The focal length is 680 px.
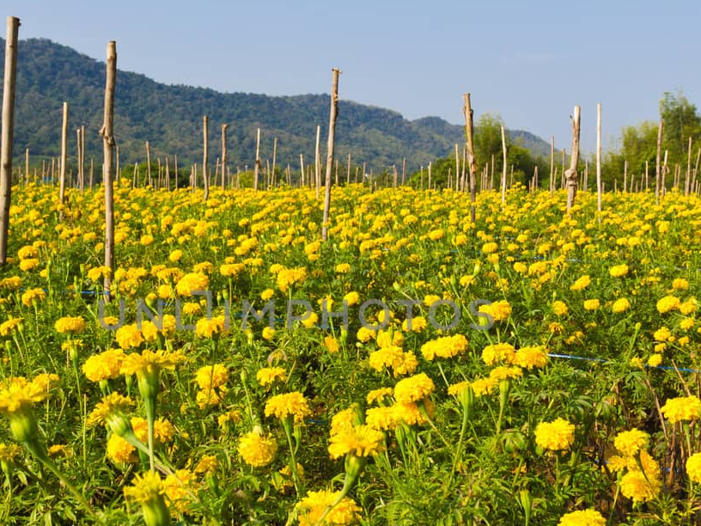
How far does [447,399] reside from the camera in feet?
11.3

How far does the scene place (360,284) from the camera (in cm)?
569

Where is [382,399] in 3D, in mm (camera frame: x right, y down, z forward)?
(128, 564, 2799)

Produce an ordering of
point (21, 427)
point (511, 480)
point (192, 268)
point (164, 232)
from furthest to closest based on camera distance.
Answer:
point (164, 232) → point (192, 268) → point (511, 480) → point (21, 427)

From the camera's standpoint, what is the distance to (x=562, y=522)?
196 centimetres

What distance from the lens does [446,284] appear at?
514 centimetres

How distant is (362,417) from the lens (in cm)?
251

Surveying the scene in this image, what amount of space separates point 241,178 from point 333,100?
2999 centimetres

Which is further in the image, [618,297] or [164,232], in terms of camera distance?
[164,232]

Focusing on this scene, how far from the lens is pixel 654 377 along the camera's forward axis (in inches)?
169

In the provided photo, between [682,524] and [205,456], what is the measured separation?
1.88 m

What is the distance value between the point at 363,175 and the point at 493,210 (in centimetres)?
2760

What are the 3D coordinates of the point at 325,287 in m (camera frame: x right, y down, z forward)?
(-0.21, 0.20, 5.37)

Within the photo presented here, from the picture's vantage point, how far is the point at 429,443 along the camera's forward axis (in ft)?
9.35

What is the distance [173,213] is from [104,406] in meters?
6.98

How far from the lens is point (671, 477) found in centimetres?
305

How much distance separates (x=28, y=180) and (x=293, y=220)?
24.2 ft

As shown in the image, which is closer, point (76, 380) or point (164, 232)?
point (76, 380)

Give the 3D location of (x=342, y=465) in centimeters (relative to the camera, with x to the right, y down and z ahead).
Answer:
(-4, 99, 327)

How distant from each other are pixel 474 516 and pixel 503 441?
0.51 meters

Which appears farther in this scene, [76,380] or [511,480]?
[76,380]

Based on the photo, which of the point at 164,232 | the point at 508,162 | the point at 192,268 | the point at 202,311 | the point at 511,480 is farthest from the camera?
the point at 508,162

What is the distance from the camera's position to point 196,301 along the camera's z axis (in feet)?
16.5
